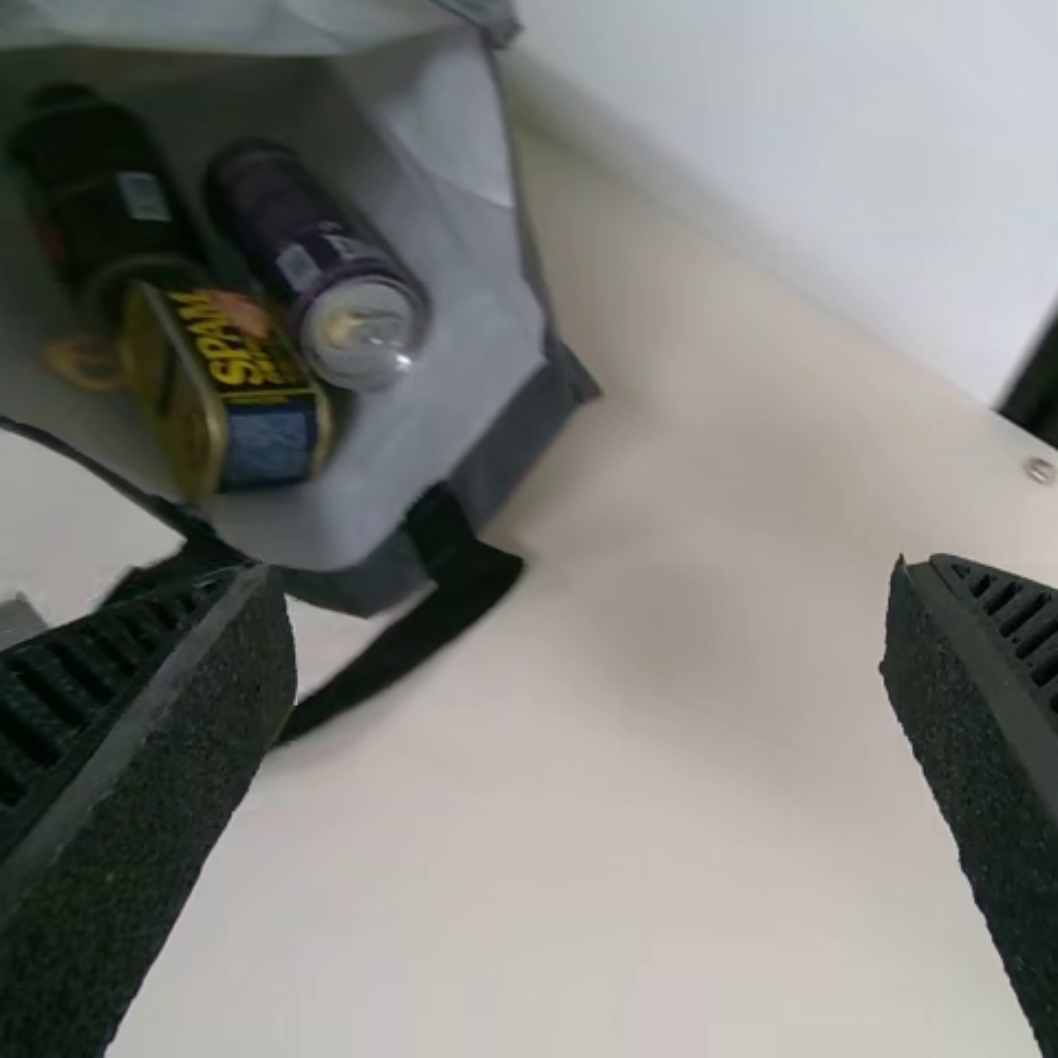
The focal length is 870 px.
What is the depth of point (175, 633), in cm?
9.5
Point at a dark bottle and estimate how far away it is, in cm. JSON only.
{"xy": [113, 225], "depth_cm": 37.9}
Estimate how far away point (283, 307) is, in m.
0.373
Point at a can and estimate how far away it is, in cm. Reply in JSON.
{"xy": [353, 307], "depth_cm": 36.8}
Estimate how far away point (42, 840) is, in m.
0.067
